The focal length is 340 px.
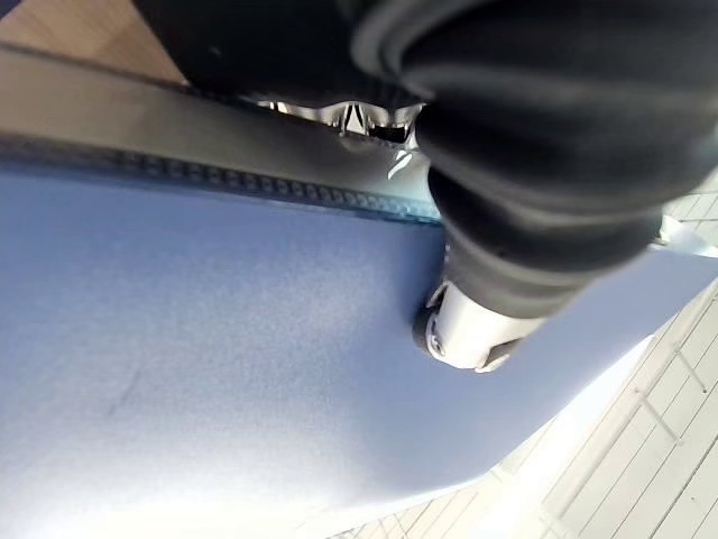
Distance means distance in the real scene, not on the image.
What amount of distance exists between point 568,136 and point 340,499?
0.20 metres

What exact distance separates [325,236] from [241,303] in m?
0.02

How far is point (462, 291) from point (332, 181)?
1.52 inches

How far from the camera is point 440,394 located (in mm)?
148

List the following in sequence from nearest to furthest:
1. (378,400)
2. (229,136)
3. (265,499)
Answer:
(229,136)
(378,400)
(265,499)

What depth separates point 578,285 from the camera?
0.07m

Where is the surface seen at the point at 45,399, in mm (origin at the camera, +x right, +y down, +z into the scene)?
(-64, 23, 67)

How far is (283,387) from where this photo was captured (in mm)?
96

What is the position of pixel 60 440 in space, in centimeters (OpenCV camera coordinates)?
(-6.7, 3.5, 7.4)

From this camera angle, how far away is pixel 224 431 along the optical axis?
0.10 m

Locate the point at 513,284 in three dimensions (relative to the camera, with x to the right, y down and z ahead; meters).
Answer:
(0.029, 0.001, 0.067)

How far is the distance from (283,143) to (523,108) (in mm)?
50

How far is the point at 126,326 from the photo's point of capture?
2.59 inches

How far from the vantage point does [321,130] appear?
0.09 metres

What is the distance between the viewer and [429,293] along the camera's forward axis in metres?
0.10

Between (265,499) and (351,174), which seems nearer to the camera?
(351,174)

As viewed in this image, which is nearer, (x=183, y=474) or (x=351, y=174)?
(x=351, y=174)

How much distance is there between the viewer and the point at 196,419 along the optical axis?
88 mm

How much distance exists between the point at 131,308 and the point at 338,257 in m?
0.04

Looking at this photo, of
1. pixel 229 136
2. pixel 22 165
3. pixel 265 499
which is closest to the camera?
pixel 22 165

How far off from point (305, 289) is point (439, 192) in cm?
3.7

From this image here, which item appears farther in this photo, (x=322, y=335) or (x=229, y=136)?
(x=322, y=335)

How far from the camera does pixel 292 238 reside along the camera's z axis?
2.77 inches
